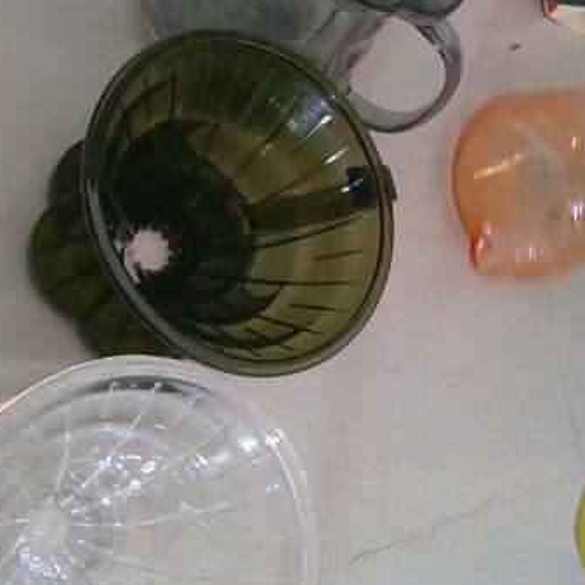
Operator: The green dripper is not as close as the cup to which side edge of the photo, right or left?
Robot: right
Operator: If the image were cropped to keep only x >= width / 2, would the cup be cut out?
Robot: no
